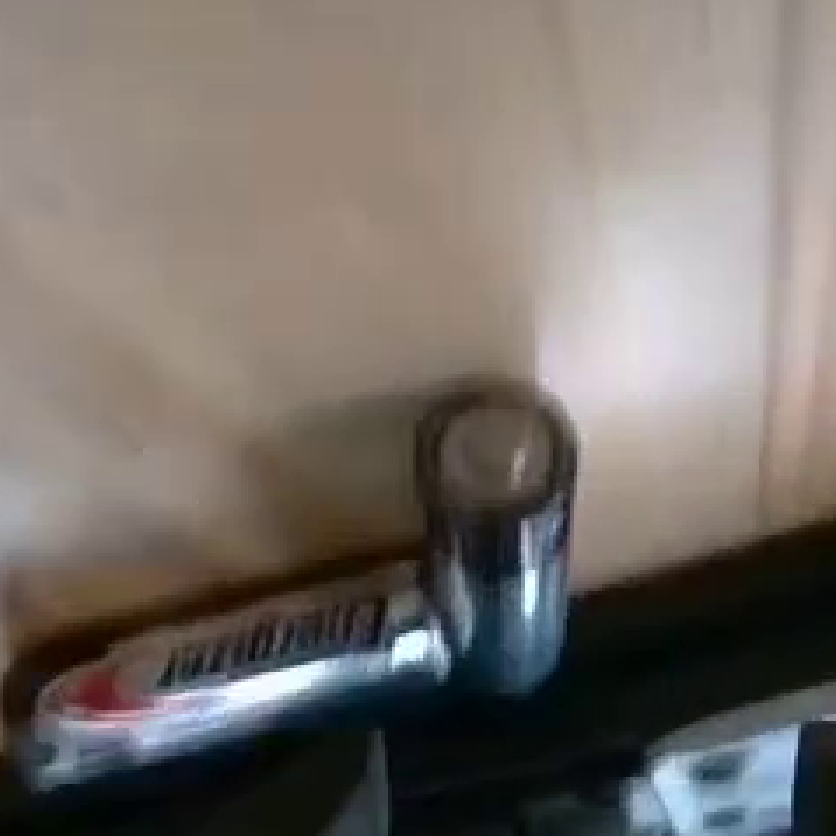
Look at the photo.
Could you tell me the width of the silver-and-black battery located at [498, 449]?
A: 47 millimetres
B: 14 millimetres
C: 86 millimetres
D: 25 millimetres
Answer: B
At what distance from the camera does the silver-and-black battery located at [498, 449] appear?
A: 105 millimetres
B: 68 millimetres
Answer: A
